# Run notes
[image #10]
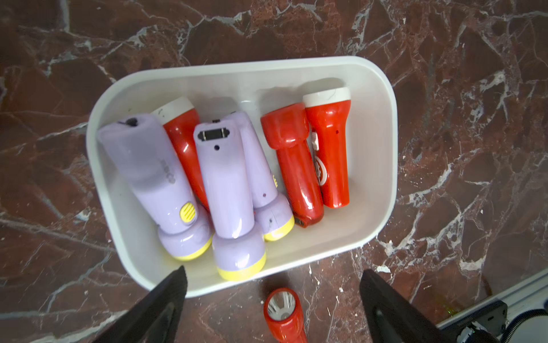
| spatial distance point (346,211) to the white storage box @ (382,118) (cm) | 10.3 |
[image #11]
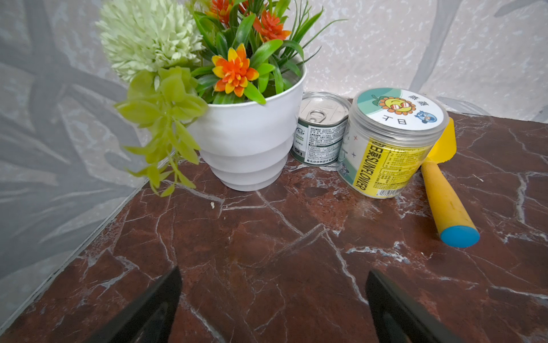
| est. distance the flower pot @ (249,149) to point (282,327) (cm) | 13.3 |
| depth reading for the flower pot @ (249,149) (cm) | 16.6 |
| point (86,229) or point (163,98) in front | point (163,98) |
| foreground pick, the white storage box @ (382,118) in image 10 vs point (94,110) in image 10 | point (94,110) in image 10 |
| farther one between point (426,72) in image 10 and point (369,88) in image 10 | point (426,72) in image 10 |
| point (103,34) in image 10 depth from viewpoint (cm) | 16.9 |
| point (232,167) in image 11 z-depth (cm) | 18.7 |
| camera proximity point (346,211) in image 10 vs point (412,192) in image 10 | point (346,211) in image 10 |
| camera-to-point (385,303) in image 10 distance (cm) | 7.4 |
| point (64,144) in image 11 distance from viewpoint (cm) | 21.3 |
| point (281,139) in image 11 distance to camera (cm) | 17.8 |
